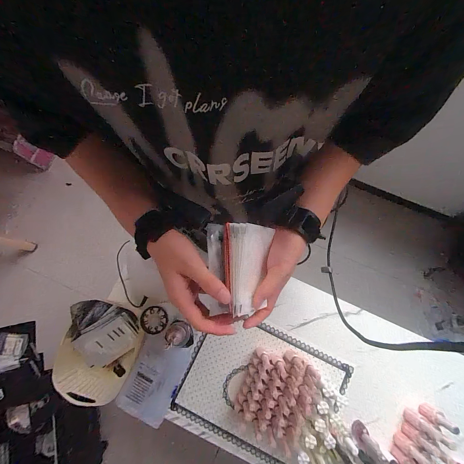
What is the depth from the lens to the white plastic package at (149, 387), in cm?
55.0
